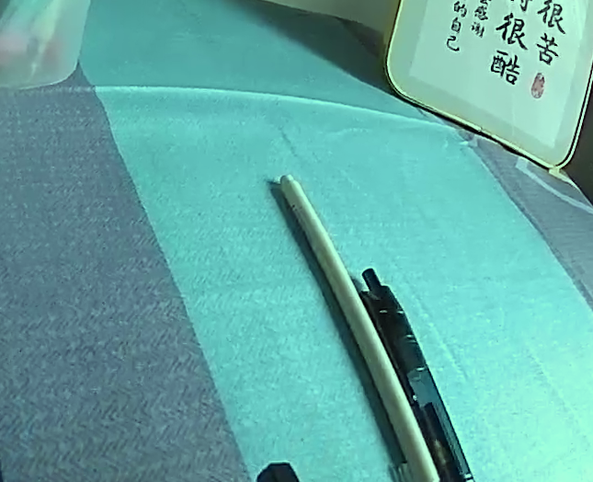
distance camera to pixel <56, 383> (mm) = 130
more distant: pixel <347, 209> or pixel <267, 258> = pixel <347, 209>
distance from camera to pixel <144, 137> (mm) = 226
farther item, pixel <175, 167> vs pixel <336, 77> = pixel <336, 77>
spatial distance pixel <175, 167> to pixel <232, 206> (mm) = 28
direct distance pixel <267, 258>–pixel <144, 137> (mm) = 75
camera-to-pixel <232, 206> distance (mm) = 215
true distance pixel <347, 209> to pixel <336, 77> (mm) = 151
